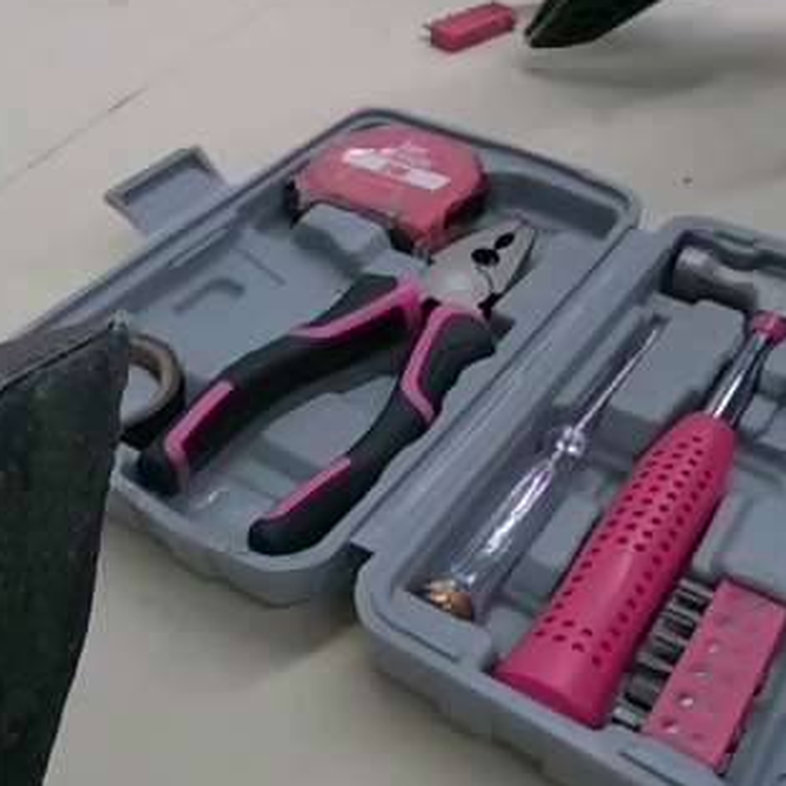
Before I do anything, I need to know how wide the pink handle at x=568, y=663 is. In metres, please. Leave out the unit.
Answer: 0.02
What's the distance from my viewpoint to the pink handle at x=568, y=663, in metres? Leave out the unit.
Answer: 0.20
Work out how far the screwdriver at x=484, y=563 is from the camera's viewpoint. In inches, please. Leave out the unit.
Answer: 9
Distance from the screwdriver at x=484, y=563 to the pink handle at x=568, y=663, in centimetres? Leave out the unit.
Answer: 4
